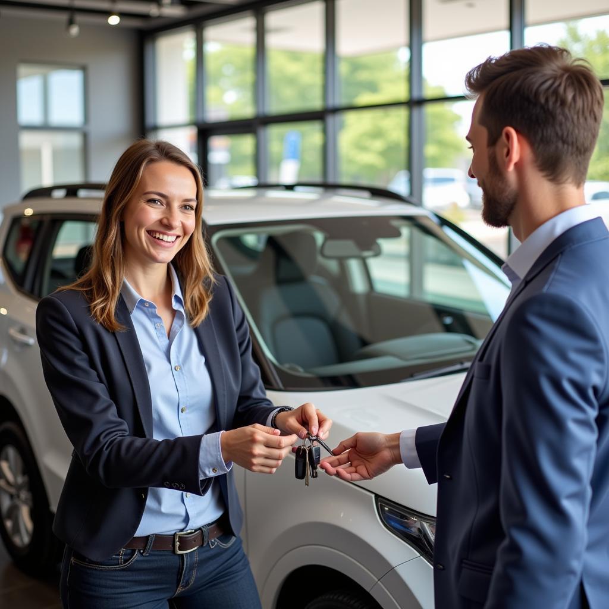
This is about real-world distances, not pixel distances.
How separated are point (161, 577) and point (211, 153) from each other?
29.6 ft

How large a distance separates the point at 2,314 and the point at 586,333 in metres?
2.84

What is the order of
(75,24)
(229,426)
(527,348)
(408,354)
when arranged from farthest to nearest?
(75,24) > (408,354) > (229,426) > (527,348)

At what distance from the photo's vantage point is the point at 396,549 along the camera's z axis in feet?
6.18

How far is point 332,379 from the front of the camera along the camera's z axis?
248 centimetres

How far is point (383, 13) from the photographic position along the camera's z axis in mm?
7816

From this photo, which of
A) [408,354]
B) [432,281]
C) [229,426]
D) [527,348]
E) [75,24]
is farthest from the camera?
[75,24]

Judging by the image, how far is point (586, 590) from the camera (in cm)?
118

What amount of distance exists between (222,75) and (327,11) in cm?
205

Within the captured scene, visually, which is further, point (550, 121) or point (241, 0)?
point (241, 0)

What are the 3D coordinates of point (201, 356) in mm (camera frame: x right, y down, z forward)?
(-231, 117, 1860)

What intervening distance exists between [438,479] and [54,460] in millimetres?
1979

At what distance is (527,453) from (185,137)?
33.2ft

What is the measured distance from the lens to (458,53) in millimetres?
7273

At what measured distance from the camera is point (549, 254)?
1.22 meters

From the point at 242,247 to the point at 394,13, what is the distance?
544cm

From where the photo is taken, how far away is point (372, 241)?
314 centimetres

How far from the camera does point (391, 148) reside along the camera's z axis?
8.00 metres

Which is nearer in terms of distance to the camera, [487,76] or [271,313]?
[487,76]

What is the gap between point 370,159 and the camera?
8.22 metres

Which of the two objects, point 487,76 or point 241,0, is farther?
point 241,0

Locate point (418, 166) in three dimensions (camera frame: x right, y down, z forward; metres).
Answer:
(1.06, -1.28, 7.71)

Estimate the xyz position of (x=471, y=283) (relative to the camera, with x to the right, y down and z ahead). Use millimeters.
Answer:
(664, -84, 3309)
